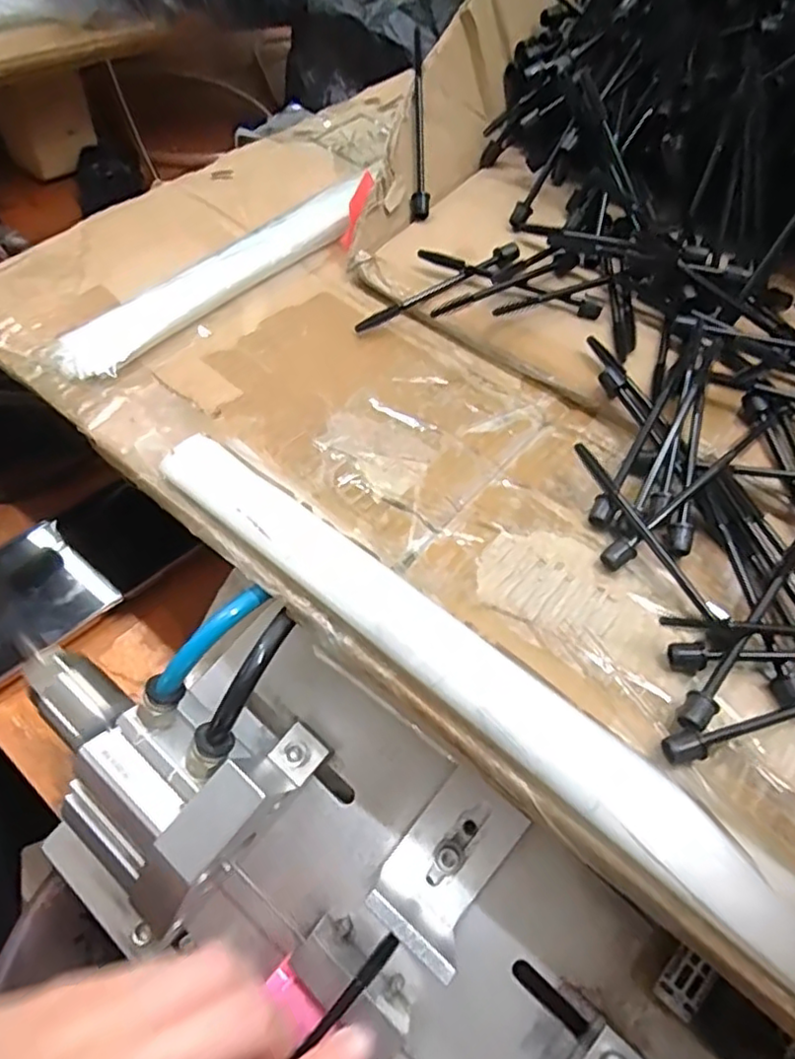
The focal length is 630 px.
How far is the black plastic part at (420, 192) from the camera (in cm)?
36.4
